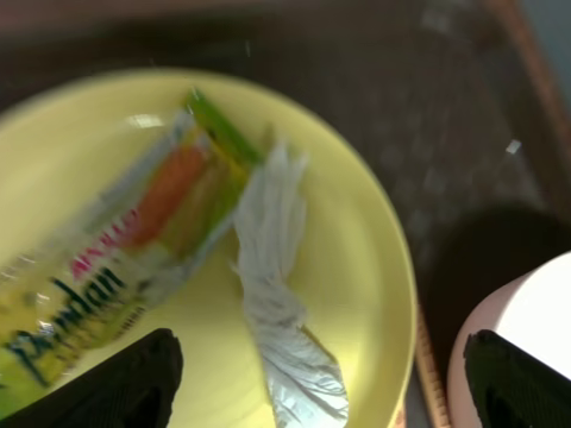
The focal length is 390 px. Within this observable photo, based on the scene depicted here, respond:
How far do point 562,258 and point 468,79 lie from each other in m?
0.119

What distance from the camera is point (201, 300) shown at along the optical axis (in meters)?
0.164

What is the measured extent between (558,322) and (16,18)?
0.288 meters

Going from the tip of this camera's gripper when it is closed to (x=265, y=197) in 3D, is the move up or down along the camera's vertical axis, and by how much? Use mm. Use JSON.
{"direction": "up", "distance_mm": 40}

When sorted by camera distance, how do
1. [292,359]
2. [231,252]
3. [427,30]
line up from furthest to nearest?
1. [427,30]
2. [231,252]
3. [292,359]

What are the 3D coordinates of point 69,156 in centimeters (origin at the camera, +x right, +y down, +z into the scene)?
(-8.4, -2.3, 16.0)

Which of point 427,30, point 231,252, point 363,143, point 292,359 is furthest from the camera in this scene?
point 427,30

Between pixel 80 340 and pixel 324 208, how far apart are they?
0.108m

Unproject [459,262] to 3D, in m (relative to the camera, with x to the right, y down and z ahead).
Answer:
(0.085, 0.024, 0.181)

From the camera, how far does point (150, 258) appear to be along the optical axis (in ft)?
0.527

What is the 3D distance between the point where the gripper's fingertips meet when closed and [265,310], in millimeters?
58

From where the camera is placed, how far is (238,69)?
194 millimetres

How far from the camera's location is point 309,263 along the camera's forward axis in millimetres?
170

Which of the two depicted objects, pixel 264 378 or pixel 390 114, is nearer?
pixel 264 378

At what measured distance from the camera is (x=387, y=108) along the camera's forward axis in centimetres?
19.8

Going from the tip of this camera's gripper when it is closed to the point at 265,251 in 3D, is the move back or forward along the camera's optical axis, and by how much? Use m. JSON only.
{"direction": "forward", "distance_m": 0.059}

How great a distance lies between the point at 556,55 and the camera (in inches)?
8.24

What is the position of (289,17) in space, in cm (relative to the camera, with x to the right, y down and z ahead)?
(0.2, -10.2, 19.9)

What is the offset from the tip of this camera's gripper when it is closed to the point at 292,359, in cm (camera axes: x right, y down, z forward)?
(-0.6, 2.2, 5.4)

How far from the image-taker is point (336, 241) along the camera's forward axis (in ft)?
0.563

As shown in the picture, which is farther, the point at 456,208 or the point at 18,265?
the point at 456,208

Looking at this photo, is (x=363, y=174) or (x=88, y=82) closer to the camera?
(x=363, y=174)

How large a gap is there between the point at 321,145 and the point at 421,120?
0.223ft

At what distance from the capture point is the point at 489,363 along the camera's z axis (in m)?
0.084

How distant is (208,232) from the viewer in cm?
16.6

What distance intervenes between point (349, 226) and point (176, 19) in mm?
130

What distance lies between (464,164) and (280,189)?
0.337 feet
